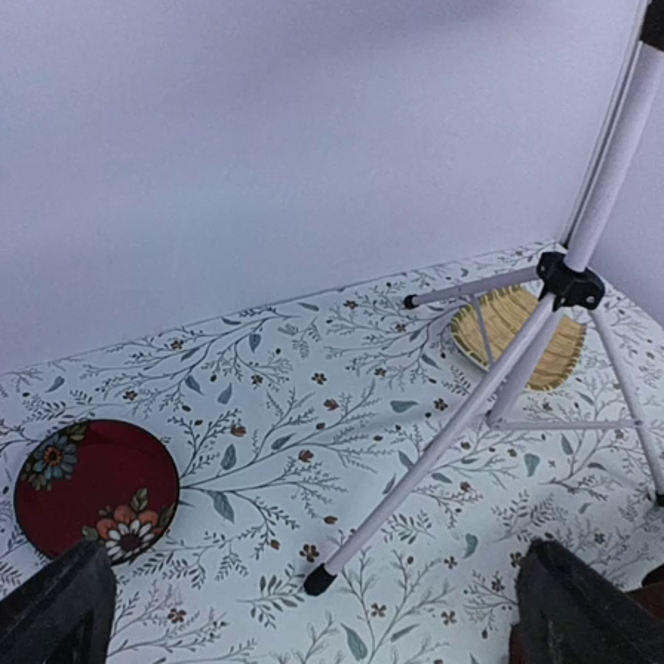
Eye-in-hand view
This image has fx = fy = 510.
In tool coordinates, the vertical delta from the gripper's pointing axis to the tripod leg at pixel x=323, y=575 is 10.3 in down.
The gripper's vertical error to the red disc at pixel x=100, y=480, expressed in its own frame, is 9.3 in down.
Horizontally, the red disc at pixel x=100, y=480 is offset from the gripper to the left.
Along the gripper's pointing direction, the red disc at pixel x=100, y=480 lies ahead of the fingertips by 10.2 in.
